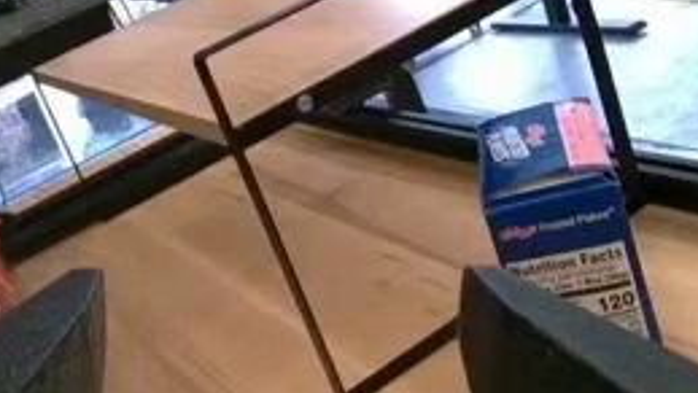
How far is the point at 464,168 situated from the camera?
0.619 m

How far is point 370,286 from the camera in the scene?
0.514m

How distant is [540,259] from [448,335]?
163mm

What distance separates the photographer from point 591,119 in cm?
31.5

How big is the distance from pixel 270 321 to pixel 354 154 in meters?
0.226

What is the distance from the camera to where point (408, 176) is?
63.6 centimetres

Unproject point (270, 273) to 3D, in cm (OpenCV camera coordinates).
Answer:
(-5.2, 4.9, 56.7)

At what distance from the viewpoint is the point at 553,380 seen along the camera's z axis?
0.086 meters

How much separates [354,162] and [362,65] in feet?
0.979

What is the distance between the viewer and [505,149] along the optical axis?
1.021 ft

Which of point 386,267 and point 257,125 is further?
point 386,267

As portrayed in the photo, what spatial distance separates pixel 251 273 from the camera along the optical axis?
57.5cm

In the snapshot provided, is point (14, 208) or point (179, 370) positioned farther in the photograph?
point (14, 208)

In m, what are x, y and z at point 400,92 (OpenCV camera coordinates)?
(0.040, -0.088, 0.747)

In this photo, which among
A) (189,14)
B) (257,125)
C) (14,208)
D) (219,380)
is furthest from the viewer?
(14,208)

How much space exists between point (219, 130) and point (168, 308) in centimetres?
22.4

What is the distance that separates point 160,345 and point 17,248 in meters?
0.276

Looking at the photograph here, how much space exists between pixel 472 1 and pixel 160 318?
281mm

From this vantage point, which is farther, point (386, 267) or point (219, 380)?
point (386, 267)

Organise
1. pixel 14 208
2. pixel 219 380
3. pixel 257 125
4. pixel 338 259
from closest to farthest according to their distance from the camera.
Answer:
1. pixel 257 125
2. pixel 219 380
3. pixel 338 259
4. pixel 14 208

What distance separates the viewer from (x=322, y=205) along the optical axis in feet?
2.092

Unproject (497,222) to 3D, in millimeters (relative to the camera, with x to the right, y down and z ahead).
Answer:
(45, 8, 289)

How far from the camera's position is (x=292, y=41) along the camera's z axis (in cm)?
46.0
